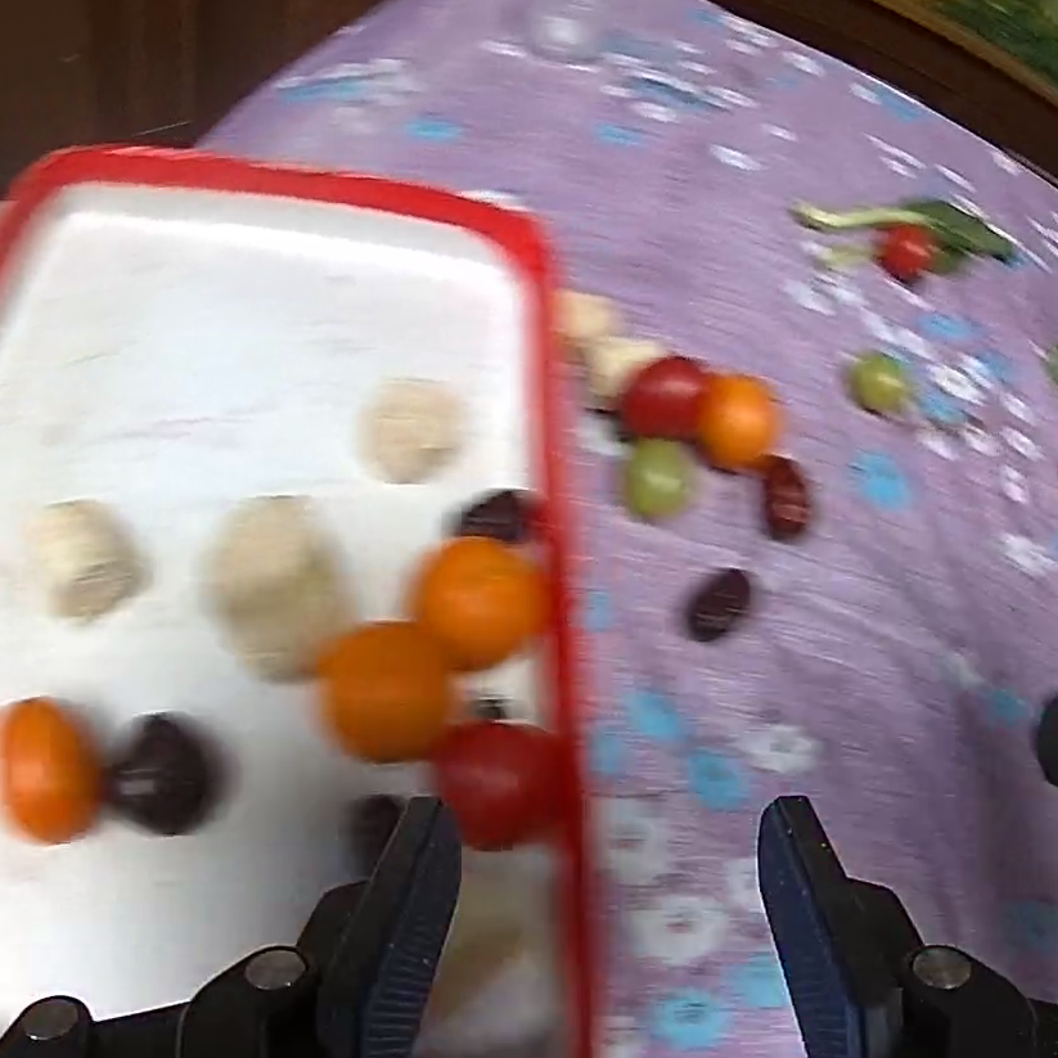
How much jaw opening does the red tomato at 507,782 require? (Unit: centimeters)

3.1 cm.

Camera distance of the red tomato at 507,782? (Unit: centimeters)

18.7 cm.

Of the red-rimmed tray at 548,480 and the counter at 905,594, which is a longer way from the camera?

The counter.

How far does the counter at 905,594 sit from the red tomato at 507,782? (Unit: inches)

7.1 in.

